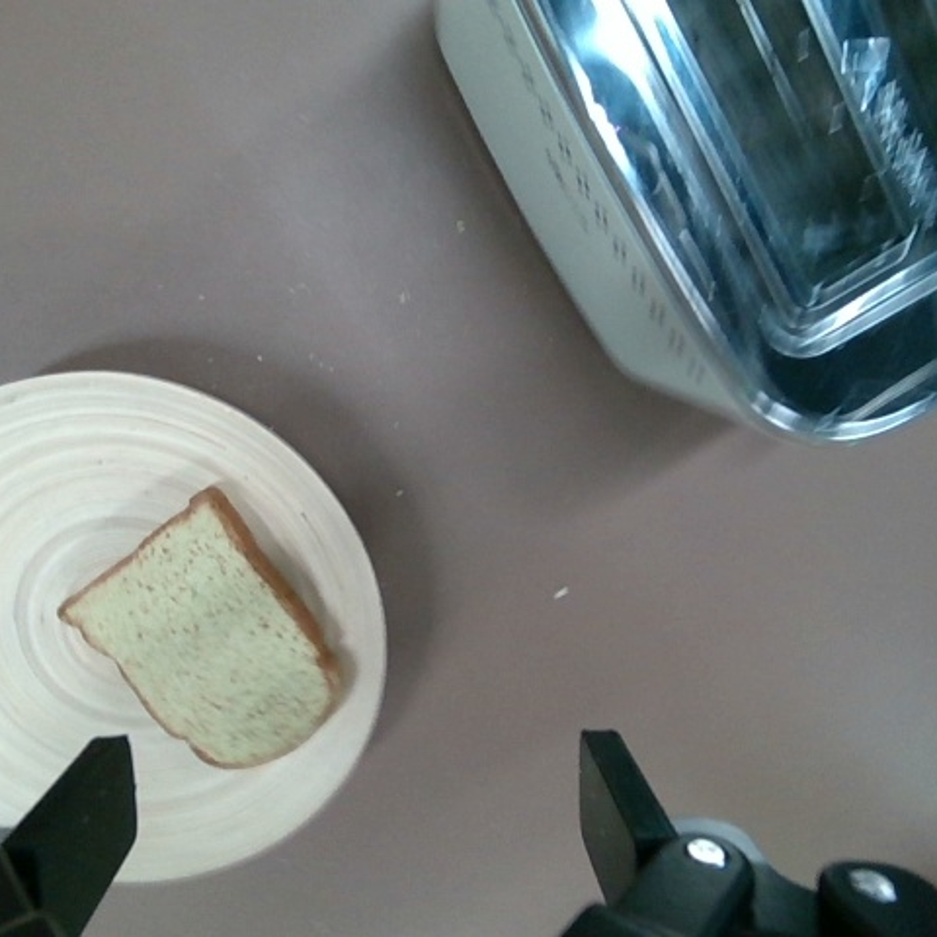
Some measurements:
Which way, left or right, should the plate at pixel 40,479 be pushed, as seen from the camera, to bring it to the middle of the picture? Right
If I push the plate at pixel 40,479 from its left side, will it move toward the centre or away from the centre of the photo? Toward the centre
